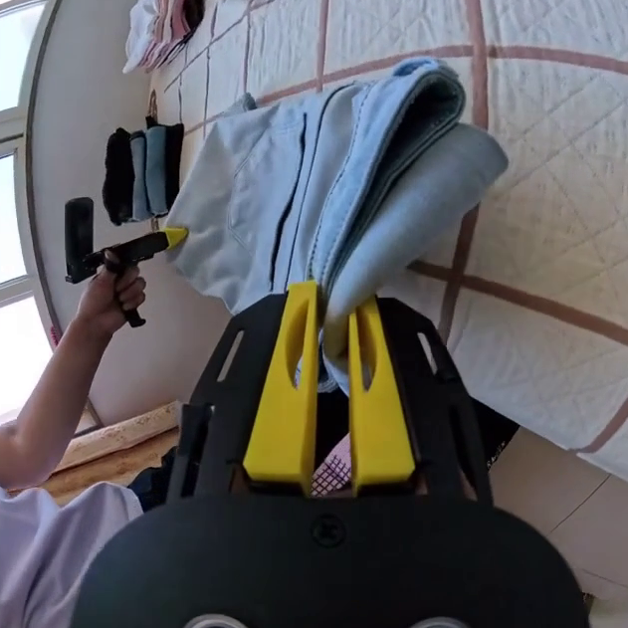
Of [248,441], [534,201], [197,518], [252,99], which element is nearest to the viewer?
[197,518]

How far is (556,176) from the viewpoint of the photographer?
5.36 inches

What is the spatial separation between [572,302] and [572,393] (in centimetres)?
7.8

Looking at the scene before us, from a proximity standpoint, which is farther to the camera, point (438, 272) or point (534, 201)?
point (438, 272)

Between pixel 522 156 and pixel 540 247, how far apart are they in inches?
2.74

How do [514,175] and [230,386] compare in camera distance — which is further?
[514,175]

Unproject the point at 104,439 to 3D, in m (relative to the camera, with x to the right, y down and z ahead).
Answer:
(-1.103, 0.629, 1.129)

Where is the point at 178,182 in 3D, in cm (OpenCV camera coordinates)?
(-38.1, -36.5, 68.4)

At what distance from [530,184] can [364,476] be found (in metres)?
0.22

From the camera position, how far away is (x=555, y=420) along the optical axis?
177mm

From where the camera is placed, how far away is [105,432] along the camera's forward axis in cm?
115.2

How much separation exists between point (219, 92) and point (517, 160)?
55.5cm

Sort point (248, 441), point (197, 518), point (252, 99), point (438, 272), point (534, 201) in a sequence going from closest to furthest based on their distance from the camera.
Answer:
point (197, 518)
point (248, 441)
point (534, 201)
point (438, 272)
point (252, 99)

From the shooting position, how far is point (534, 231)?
0.525 feet

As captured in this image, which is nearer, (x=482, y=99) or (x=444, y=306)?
(x=482, y=99)

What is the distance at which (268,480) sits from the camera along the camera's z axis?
6.0cm

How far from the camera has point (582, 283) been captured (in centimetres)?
14.0

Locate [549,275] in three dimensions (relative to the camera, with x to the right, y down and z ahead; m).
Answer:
(0.173, -0.031, 0.159)

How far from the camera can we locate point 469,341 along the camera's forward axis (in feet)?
0.74

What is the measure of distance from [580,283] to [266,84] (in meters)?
0.46

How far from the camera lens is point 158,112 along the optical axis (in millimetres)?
749

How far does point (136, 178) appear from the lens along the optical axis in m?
0.61

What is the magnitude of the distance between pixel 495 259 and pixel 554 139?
0.11m
